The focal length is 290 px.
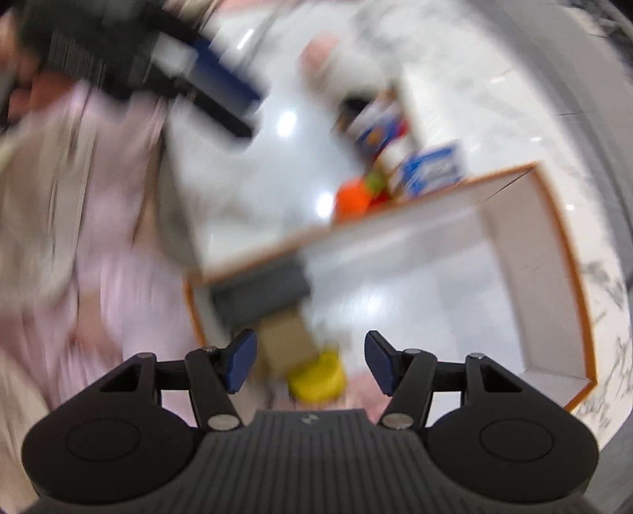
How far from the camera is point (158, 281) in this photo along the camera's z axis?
0.304 meters

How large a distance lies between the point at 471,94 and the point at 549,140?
0.491 feet

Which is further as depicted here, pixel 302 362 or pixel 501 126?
pixel 501 126

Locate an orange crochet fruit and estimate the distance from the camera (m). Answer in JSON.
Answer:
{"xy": [354, 197], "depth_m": 0.270}

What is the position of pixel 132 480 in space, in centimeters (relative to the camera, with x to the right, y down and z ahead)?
(-3.2, 3.8, 3.5)

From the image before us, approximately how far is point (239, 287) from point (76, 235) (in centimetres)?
24.3

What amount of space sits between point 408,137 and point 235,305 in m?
0.239

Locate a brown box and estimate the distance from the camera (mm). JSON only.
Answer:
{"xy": [284, 344], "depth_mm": 231}

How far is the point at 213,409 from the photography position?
60 millimetres

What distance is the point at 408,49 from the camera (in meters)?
0.338

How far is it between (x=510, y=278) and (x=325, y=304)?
217 millimetres

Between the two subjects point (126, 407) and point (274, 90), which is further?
point (274, 90)

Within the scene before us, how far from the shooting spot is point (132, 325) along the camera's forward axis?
0.872 ft

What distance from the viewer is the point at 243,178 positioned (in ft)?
1.035

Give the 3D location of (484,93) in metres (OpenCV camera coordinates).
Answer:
(0.256, -0.256, 0.326)

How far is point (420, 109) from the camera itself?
0.290m

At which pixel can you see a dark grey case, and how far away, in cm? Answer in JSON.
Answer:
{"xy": [261, 293], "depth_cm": 22.2}

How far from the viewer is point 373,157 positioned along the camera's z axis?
287 millimetres

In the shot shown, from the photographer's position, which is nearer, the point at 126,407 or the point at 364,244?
the point at 126,407

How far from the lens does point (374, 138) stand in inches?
10.24
